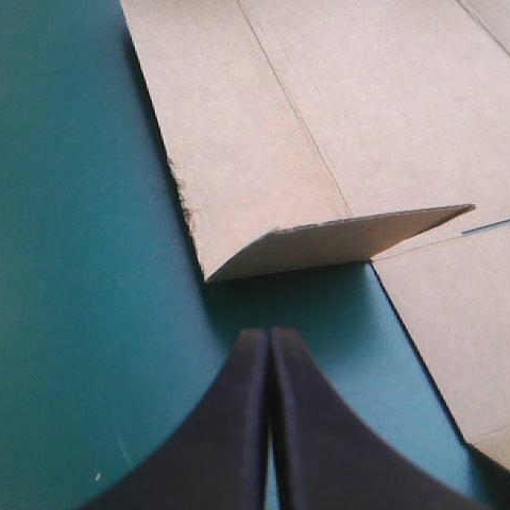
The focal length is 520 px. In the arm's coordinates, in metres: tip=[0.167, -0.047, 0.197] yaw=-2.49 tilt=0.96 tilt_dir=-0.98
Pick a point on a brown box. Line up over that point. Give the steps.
Brown box: pixel (406, 105)
Spot straight below the gripper: (246, 469)
Error right in the picture ≈ 0.104 m
Error up in the picture ≈ 0.217 m
Picture right, in the arm's axes = (cos(yaw), sin(yaw)) = (cos(-2.49), sin(-2.49)) = (-0.795, -0.606)
Picture up, in the arm's axes = (-sin(yaw), cos(yaw)) = (0.606, -0.795)
Move = error right × picture right + error up × picture up = 0.104 × (-0.795, -0.606) + 0.217 × (0.606, -0.795) = (0.049, -0.236) m
New position = tip + move = (0.167, -0.047) + (0.049, -0.236) = (0.216, -0.283) m
Distance to move = √(0.049² + (-0.236)²) = 0.241 m
Already lined up (within 0.02 m)? 0.241 ≥ 0.02, so no
